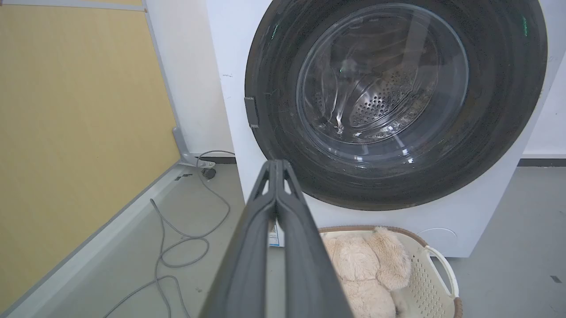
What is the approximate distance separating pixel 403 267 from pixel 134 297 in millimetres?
718

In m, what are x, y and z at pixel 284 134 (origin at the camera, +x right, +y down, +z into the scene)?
(0.008, -0.041, 0.453)

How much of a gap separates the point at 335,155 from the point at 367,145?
0.08m

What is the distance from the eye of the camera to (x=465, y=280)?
54.4 centimetres

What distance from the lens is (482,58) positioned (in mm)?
329

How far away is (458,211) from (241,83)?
57.9cm

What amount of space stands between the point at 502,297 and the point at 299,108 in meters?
0.69

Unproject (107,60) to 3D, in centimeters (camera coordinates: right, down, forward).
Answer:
(-61.5, -33.3, 74.3)

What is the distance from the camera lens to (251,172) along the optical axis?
537mm

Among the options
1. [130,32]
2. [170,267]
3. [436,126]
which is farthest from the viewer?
[130,32]

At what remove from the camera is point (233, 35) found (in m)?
0.39

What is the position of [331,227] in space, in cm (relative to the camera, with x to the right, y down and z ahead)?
(13.4, 19.3, 56.4)

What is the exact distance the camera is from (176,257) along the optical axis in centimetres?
71.2

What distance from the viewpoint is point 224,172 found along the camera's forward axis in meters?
1.15

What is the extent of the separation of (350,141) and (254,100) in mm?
240

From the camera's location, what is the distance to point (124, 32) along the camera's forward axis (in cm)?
79.3

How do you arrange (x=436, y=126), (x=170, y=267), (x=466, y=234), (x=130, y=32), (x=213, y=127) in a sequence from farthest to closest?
(x=213, y=127)
(x=130, y=32)
(x=170, y=267)
(x=466, y=234)
(x=436, y=126)

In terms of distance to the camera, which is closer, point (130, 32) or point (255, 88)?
point (255, 88)

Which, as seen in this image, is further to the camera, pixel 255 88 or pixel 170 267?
pixel 170 267

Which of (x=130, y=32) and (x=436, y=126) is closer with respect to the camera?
(x=436, y=126)

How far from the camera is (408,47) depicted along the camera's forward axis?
382 mm

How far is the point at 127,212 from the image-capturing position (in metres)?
0.86

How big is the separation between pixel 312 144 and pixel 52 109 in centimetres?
74.8
